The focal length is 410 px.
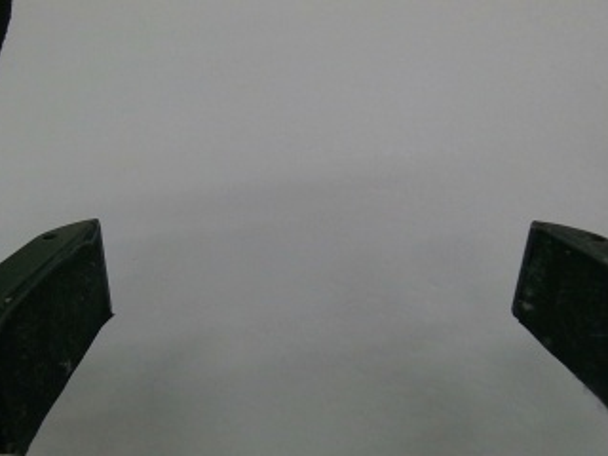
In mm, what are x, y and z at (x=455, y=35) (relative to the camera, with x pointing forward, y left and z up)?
(220, -78, 100)

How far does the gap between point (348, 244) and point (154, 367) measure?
0.076 meters

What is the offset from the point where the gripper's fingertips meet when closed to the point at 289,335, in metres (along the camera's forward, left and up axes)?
(0.018, 0.005, -0.032)

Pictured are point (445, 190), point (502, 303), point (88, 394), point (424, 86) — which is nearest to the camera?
point (88, 394)

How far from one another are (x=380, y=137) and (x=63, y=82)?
6.17 inches

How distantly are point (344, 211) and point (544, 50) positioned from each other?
0.472 ft

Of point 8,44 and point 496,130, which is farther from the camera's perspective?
point 8,44

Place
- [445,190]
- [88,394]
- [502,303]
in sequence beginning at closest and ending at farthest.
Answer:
[88,394] → [502,303] → [445,190]

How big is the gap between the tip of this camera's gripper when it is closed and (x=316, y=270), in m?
0.033

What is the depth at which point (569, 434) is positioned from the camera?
4.64 inches

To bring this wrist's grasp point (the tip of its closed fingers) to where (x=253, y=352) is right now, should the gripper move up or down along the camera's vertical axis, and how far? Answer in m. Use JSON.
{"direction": "down", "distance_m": 0.036}

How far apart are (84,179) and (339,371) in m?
0.124

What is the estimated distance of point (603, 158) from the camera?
0.174 m

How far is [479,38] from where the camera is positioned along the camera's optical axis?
0.718 feet

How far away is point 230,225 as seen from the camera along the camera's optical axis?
15.2cm

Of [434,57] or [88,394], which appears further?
[434,57]

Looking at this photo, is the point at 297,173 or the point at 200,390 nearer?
the point at 200,390

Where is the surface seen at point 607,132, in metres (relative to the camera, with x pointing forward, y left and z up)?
(0.183, -0.126, 0.040)

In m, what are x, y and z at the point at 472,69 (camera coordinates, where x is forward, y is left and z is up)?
(0.205, -0.080, 0.076)

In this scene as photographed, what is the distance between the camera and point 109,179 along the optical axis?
162 mm

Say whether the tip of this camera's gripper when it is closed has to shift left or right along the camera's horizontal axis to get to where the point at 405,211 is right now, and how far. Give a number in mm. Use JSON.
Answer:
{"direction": "right", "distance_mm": 37}

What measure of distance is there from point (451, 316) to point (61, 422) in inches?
4.80

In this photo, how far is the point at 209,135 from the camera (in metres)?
0.177

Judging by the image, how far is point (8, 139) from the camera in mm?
172

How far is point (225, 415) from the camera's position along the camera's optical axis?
4.58 inches

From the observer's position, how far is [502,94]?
0.640 feet

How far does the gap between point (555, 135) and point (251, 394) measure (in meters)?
0.160
